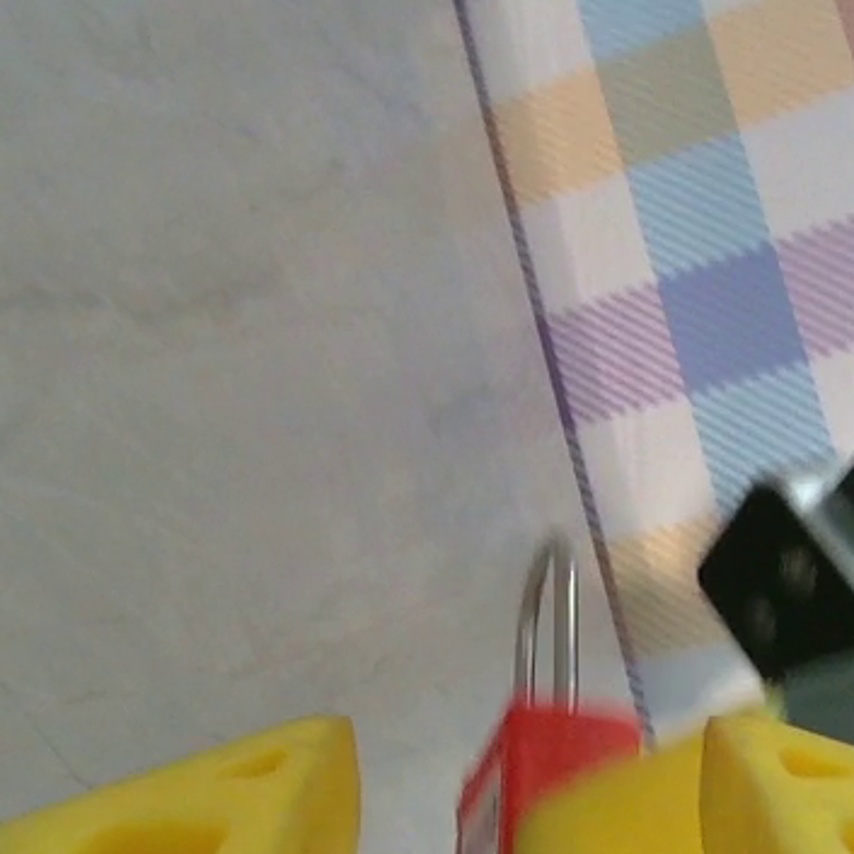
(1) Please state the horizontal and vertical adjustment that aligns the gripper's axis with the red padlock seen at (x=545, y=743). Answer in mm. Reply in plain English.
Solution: The sideways and vertical offset from the gripper's axis to the red padlock seen at (x=545, y=743) is 2 millimetres to the right and 28 millimetres down.
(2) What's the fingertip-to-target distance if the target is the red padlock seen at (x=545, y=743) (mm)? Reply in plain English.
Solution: Distance from the claw tips to the red padlock seen at (x=545, y=743) is estimated at 42 millimetres.
